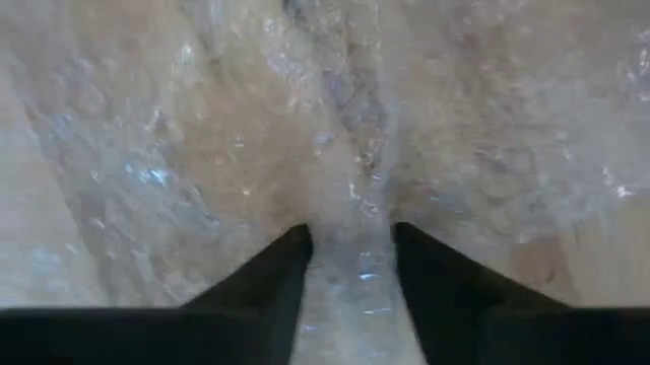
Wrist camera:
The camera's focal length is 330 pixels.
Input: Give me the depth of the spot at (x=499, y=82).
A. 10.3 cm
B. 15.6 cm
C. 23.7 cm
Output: A.
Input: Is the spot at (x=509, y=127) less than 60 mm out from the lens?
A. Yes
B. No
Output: B.
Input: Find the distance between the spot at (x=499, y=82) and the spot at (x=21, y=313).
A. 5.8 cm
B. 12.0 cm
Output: B.
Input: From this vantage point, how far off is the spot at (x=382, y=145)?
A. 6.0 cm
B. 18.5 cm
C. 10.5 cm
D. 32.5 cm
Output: C.
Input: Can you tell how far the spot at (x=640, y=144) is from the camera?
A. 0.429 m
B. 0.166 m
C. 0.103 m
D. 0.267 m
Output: C.
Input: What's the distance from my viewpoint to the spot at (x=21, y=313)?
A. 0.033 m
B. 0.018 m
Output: A.
